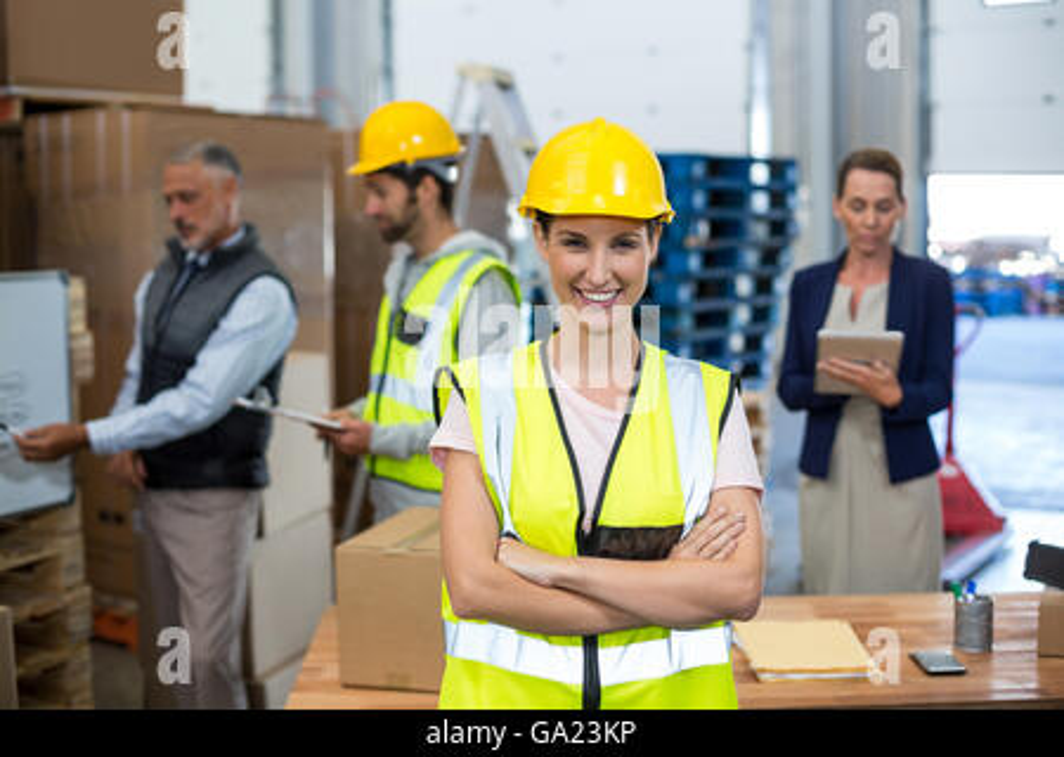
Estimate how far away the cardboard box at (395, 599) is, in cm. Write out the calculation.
Endpoints: (409, 508), (414, 691)
Actual size ≈ 36.6 cm
Apparent size = √((414 - 409)² + (691 - 508)²) = 183 px
Focal length ≈ 1250 px
Depth = focal length · actual size / apparent size = 1250 · 36.6 / 183 = 250.0 cm
